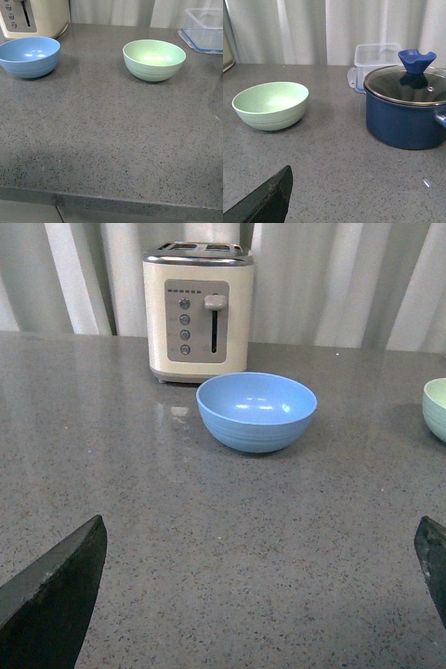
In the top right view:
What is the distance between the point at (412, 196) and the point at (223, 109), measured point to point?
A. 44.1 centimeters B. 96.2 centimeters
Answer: A
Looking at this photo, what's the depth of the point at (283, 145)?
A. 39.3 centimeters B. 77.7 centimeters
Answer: A
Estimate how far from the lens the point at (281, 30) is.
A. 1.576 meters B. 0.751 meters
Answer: B
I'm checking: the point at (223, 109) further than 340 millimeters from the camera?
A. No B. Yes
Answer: B
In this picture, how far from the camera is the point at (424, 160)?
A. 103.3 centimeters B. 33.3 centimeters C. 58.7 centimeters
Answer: B
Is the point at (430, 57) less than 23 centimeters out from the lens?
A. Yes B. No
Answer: B
